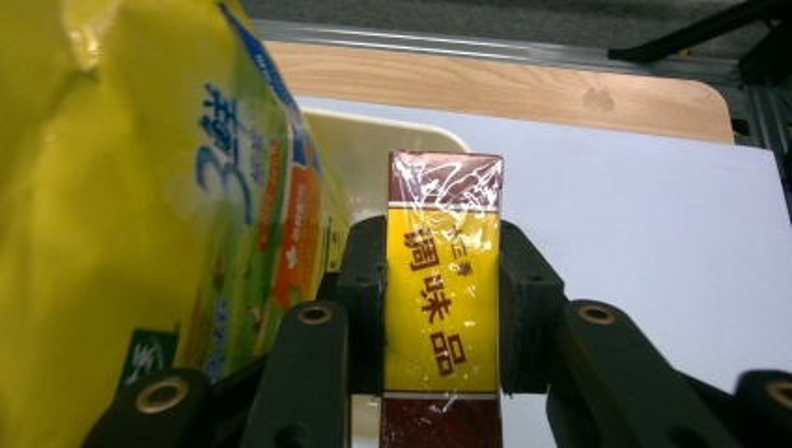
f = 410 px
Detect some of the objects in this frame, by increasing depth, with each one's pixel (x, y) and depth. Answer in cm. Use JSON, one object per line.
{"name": "white plastic bin", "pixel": [357, 148], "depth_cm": 21.3}
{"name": "white paper sheet", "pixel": [690, 239], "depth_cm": 26.5}

